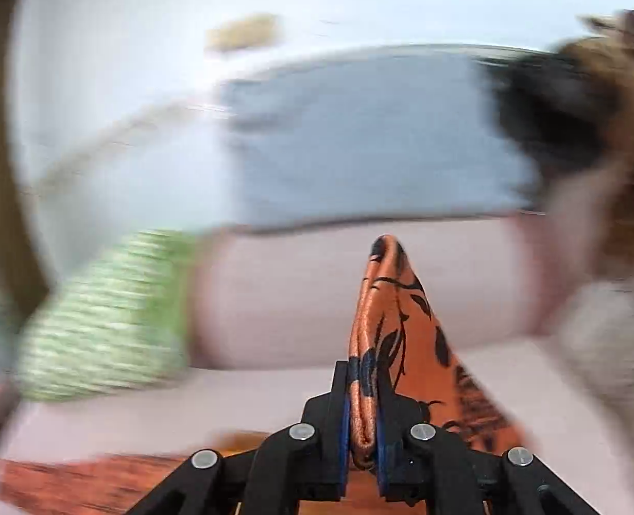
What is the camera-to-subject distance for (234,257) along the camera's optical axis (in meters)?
0.769

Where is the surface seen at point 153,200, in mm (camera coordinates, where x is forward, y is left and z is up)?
(1013, 585, 209)

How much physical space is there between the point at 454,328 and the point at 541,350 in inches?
7.96

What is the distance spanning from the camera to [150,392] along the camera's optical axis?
0.622 metres

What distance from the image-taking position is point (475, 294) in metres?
0.624

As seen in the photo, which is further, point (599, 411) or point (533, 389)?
point (533, 389)

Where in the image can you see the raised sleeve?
(393, 313)

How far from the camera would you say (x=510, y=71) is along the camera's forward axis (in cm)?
62.1

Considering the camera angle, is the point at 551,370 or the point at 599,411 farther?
the point at 551,370

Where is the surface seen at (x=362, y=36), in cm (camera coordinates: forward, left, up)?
(74.7, -10.7, 64.2)

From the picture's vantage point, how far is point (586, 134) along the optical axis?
0.485 meters

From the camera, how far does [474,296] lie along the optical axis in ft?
2.047

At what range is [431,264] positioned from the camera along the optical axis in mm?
654

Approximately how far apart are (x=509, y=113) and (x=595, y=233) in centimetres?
37.9

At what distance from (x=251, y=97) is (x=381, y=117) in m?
0.365

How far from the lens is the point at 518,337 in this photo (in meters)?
0.562

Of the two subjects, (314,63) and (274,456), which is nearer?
(274,456)

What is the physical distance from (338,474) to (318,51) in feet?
3.169
